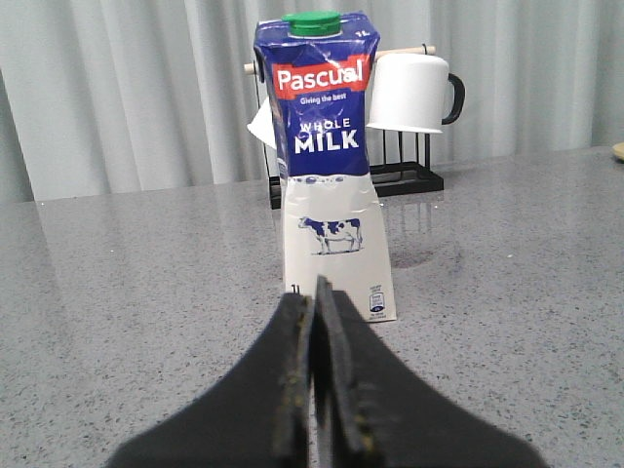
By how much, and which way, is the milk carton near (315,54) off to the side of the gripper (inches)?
0.2 in to the right

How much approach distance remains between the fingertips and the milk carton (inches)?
7.3 in

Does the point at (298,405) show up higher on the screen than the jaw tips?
no

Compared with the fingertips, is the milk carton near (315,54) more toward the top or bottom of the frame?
top

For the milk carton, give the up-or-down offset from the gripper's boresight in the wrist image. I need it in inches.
2.4 in up

